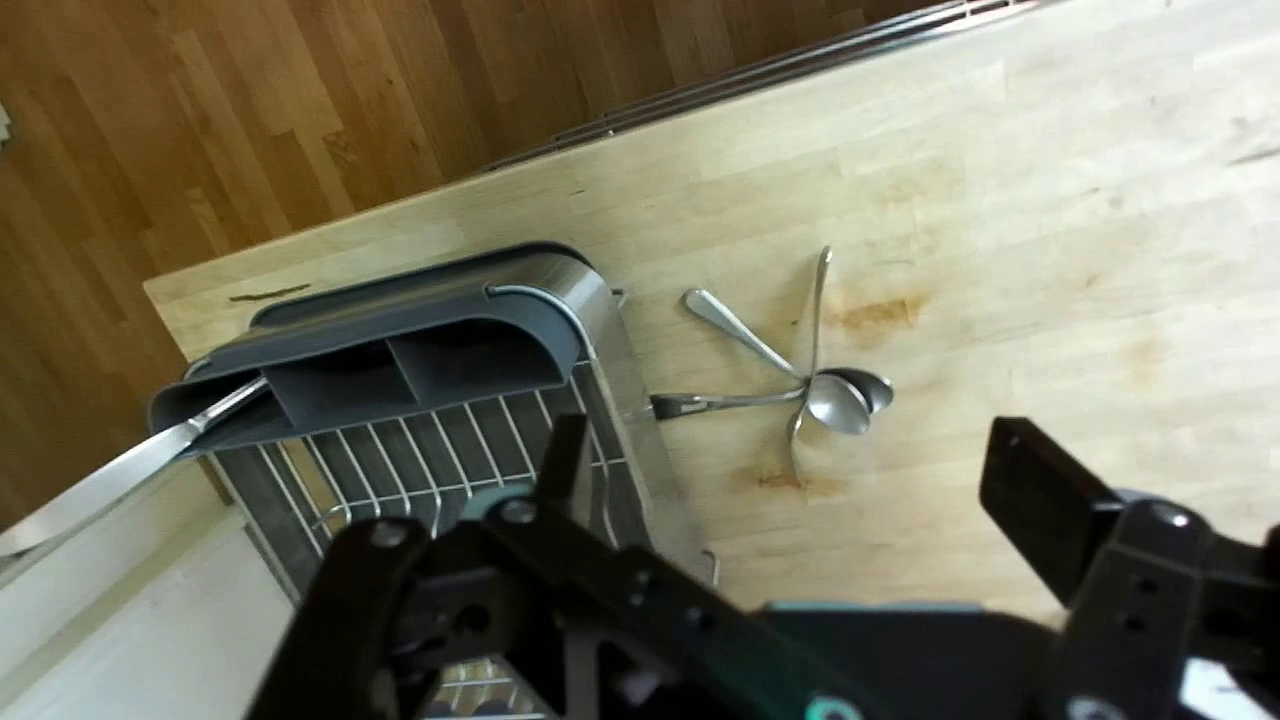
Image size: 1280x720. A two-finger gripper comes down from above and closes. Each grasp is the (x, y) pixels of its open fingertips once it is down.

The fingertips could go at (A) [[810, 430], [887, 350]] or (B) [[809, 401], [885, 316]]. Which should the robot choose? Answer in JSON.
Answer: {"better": "A", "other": "finger_hits_object"}

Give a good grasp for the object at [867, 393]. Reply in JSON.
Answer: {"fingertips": [[787, 394], [905, 385]]}

